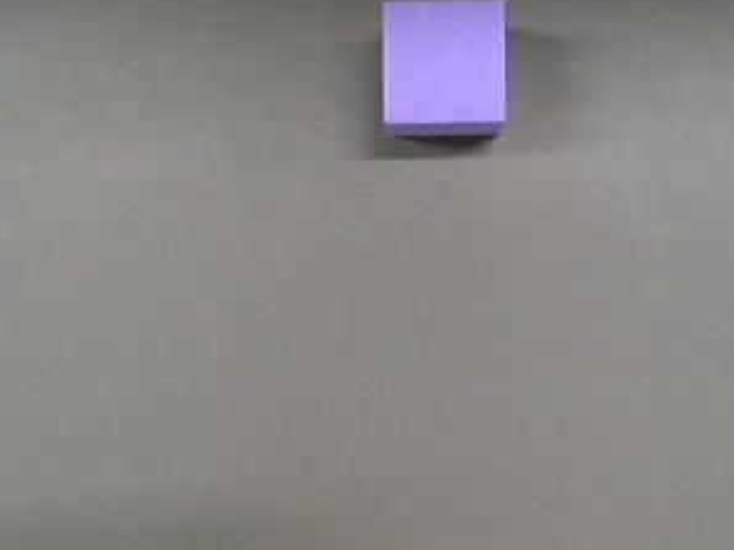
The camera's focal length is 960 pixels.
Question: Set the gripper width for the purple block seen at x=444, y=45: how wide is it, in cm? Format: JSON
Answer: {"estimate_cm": 5.9}

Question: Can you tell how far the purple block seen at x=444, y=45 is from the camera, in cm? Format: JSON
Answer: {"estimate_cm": 47.2}

